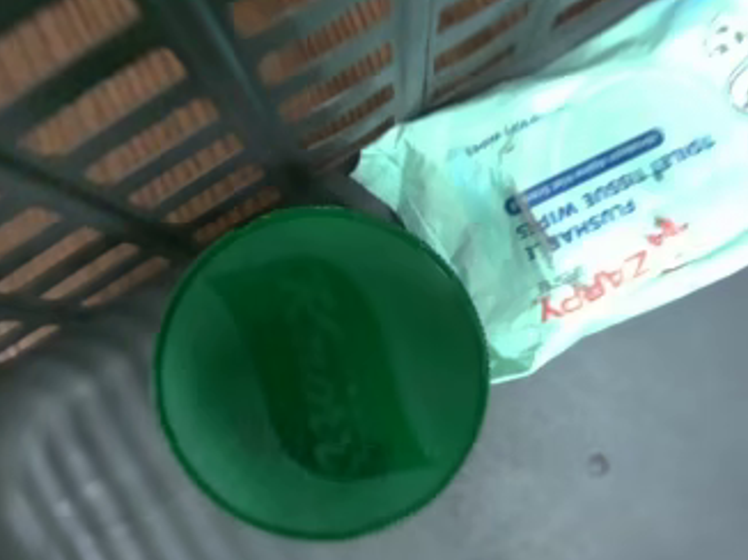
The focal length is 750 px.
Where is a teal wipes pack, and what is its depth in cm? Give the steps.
Pixel: (600, 184)
Endpoints: (571, 54), (690, 290)
Size in the image = sqrt((690 - 571)^2 + (290 - 54)^2) = 264 px
Actual size ≈ 7.1 cm
Distance = focal length * actual size / size in the image = 750 * 7.1 / 264 = 20.2 cm
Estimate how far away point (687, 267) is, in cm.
19.5
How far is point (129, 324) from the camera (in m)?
0.23
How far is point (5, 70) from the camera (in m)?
0.10
